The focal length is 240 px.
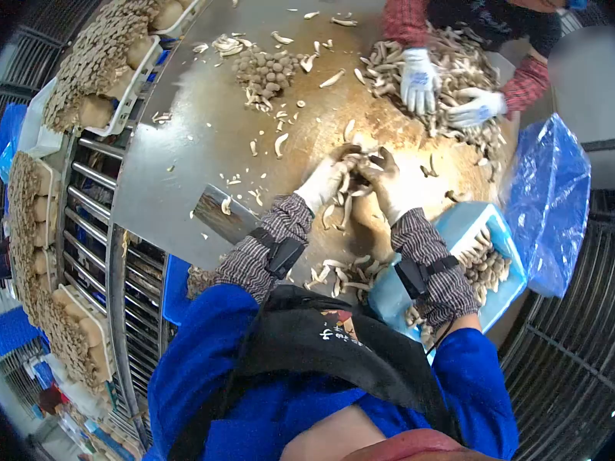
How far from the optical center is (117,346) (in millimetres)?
774

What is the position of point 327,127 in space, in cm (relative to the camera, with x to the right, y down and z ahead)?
(5.2, -27.8, 58.9)

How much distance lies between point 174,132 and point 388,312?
782 mm

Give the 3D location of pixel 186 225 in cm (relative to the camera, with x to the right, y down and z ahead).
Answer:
(-35.7, -1.5, 63.0)

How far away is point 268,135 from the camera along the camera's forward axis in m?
0.591

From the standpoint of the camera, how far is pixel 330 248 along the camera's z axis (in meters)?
0.622

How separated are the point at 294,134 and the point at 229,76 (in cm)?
29.3

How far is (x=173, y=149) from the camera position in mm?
602

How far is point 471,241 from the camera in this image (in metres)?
0.490

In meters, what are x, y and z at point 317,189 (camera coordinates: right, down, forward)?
(0.018, -0.079, 0.448)

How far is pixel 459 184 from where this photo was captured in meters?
0.587

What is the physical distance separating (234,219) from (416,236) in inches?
17.84

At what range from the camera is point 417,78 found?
1.478ft

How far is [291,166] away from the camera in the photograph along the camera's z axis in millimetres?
600

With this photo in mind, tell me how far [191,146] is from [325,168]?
0.425m

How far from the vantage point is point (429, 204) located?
0.601 meters
